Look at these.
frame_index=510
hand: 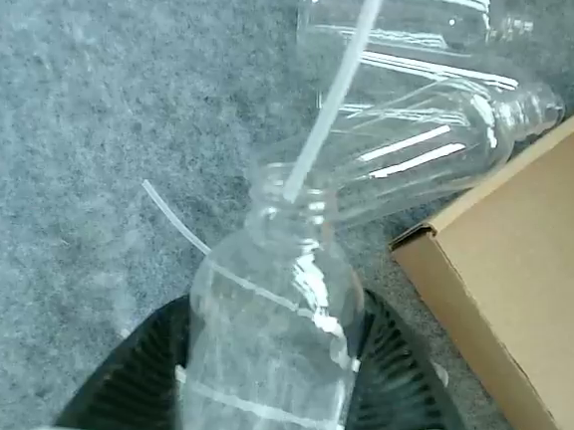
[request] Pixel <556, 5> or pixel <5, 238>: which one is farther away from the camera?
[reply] Pixel <556, 5>
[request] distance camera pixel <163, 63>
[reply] About 21.2 cm
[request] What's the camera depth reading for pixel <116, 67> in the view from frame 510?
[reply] About 20.8 cm
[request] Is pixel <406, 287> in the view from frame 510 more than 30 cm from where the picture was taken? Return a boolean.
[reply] False
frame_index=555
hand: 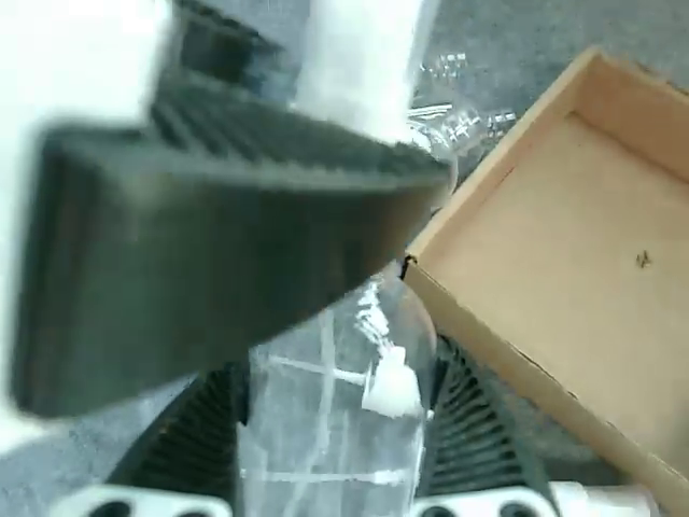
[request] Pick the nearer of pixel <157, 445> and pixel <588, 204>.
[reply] Pixel <157, 445>
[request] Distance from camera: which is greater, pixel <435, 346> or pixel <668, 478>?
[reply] Pixel <668, 478>
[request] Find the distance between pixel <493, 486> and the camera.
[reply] About 7.9 cm
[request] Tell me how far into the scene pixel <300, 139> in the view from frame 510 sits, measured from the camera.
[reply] About 21.2 cm
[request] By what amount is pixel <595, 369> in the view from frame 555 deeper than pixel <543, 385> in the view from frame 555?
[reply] About 3.2 cm
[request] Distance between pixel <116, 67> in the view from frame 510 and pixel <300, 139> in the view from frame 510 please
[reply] About 9.1 cm
